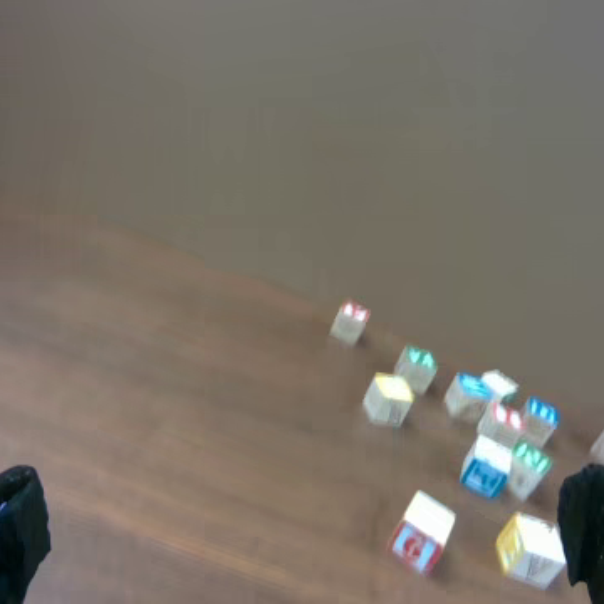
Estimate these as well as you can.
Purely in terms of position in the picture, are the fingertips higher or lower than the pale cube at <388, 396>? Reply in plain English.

The fingertips are lower in the picture.

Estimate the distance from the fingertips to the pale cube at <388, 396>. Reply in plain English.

Distance from the fingertips to the pale cube at <388, 396>: 37.6 centimeters.

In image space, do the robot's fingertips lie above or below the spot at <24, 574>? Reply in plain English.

In the picture, the robot's fingertips are above the spot at <24, 574>.

